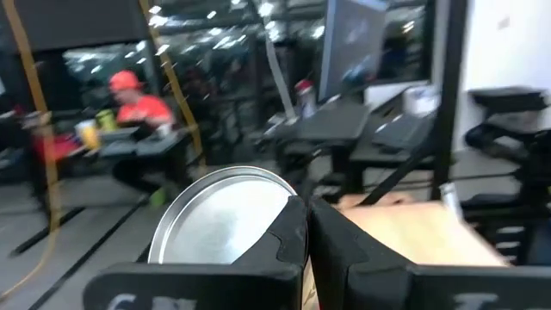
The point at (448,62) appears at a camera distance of 2 feet.
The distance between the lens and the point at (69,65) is 10 feet.
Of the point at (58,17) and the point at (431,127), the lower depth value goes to the point at (431,127).
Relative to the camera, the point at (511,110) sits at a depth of 7 feet.
